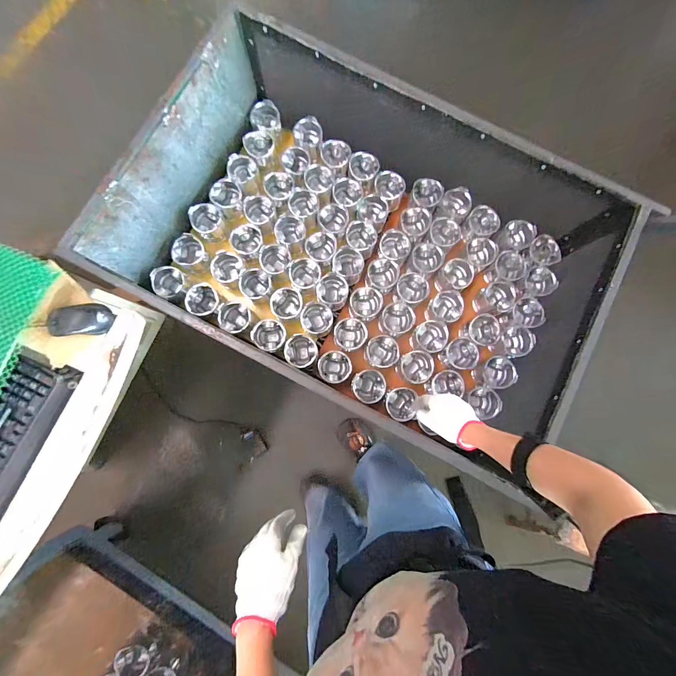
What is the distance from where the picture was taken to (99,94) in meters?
1.613

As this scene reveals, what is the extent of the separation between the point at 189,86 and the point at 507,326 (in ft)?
3.368

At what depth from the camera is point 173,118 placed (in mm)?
751

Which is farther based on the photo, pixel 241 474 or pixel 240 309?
pixel 241 474

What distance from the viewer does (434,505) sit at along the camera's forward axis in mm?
559

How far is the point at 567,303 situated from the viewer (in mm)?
833

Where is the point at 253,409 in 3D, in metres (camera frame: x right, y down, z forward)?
(-0.332, 0.281, 1.269)

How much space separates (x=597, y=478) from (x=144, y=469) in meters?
1.446

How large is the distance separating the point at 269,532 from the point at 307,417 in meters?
0.774

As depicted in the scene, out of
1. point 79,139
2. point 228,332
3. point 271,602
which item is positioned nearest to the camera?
point 271,602

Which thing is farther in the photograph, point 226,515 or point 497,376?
point 226,515

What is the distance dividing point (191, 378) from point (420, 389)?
908 mm

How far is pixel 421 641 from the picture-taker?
0.230 metres

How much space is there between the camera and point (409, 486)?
662 millimetres

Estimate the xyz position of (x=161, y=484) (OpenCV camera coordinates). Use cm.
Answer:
(-68.4, 56.7, 125.3)

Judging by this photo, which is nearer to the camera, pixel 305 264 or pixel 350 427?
pixel 305 264

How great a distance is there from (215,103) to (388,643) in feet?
3.599

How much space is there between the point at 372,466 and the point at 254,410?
57.9cm

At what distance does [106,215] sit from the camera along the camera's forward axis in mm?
720

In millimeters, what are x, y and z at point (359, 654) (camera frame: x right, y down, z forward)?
(16, 236, 241)

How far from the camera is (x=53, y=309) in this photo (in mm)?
616

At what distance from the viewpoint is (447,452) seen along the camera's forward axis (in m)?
0.676

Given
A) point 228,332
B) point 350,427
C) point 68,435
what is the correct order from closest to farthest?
point 68,435
point 228,332
point 350,427
